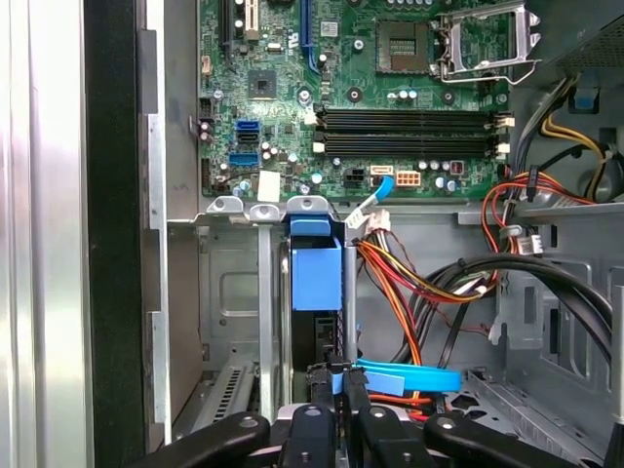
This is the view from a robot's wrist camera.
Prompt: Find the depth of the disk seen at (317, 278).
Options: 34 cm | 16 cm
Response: 16 cm

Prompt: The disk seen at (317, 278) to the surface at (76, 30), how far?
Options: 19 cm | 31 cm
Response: 31 cm

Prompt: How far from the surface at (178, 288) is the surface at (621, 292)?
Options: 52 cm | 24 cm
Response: 24 cm

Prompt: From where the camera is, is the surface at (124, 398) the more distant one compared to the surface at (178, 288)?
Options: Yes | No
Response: No

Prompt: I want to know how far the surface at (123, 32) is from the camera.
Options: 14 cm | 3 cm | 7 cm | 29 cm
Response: 14 cm

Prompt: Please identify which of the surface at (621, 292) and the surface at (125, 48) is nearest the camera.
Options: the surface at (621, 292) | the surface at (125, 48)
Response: the surface at (125, 48)

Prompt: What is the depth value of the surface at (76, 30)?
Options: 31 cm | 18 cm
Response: 31 cm

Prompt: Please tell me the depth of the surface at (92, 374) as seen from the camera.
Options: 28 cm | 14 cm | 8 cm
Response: 14 cm

